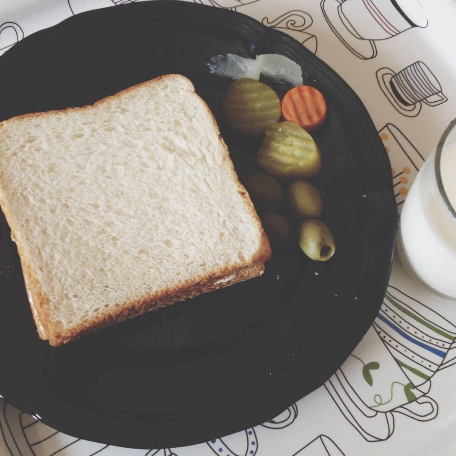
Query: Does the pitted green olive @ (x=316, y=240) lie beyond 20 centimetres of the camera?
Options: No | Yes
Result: Yes
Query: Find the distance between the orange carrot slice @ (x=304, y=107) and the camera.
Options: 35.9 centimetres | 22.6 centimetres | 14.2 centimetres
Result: 35.9 centimetres
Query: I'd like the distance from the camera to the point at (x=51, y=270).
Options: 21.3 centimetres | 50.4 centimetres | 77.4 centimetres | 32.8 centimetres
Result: 32.8 centimetres
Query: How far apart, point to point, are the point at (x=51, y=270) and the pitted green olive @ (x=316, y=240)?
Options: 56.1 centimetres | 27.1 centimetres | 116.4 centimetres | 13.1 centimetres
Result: 13.1 centimetres
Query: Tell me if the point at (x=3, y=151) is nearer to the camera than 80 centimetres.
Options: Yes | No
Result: Yes
